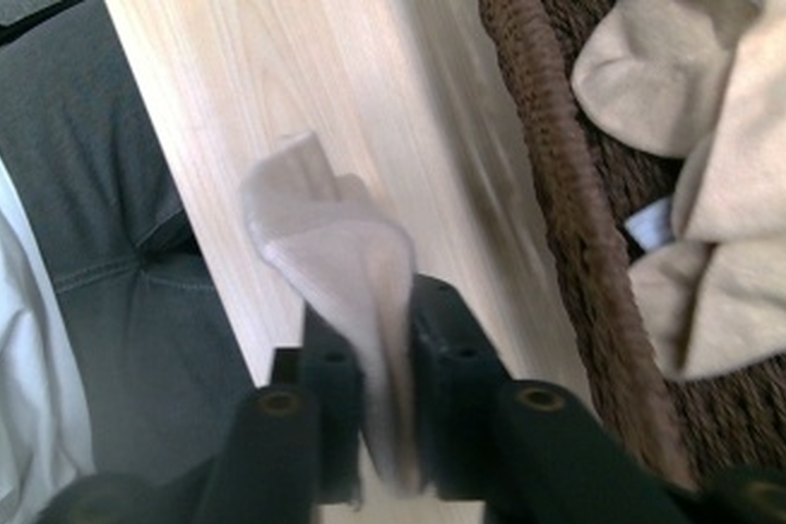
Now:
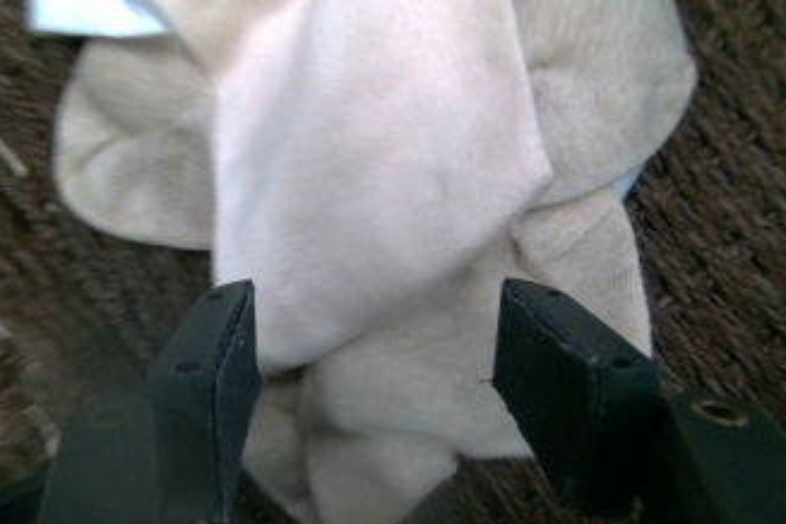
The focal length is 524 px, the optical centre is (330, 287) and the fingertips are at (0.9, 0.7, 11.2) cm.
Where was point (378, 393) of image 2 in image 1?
[780, 272]
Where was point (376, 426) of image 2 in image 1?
[765, 294]
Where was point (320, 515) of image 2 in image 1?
[692, 344]
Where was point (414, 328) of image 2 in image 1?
out of view
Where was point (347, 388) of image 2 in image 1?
[754, 263]
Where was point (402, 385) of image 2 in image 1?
out of view
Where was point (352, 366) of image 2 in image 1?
[760, 251]
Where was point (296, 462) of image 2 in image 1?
[682, 312]
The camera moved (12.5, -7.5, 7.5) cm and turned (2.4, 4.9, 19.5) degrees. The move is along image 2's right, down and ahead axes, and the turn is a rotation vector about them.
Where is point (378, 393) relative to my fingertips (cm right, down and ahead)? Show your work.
In image 1: (780, 272)
Lens distortion: small
Corrected for the turn = (780, 272) rotated by (-2.4, -4.9, -19.5) degrees = (681, 162)
Disparity in x = 681 - 378 = 303 px
Pixels from centre = 681 - 330 = 351 px
Depth = (focal length * move right - pixels from centre * move ahead) / disparity = (524 * 12.5 - 351 * 7.5) / 303 = (6550 - 2632.5) / 303 = 3917.5 / 303 = 12.9 cm
Right of the camera = (x - centre x) * depth / focal length = (378 - 330) * 12.9 / 524 = 1.2 cm
Down from the camera = (y - centre y) * depth / focal length = (393 - 287) * 12.9 / 524 = 2.6 cm
Offset = (right, down, depth) - fingertips = (1.2, 2.6, 12.9) - (0.9, 0.7, 11.2) = (0.3, 1.9, 1.7) cm
Between the fingers? no
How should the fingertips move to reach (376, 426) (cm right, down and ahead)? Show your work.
In image 1: (765, 294)
Lens distortion: small
Corrected for the turn = (765, 294) rotated by (-2.4, -4.9, -19.5) degrees = (676, 186)
Disparity in x = 676 - 376 = 300 px
Pixels from centre = 676 - 330 = 346 px
Depth = (focal length * move right - pixels from centre * move ahead) / disparity = (524 * 12.5 - 346 * 7.5) / 300 = (6550 - 2595) / 300 = 3955 / 300 = 13.2 cm
Right of the camera = (x - centre x) * depth / focal length = (376 - 330) * 13.2 / 524 = 1.2 cm
Down from the camera = (y - centre y) * depth / focal length = (426 - 287) * 13.2 / 524 = 3.5 cm
Offset = (right, down, depth) - fingertips = (1.2, 3.5, 13.2) - (0.9, 0.7, 11.2) = (0.3, 2.8, 2.0) cm
Between the fingers? no
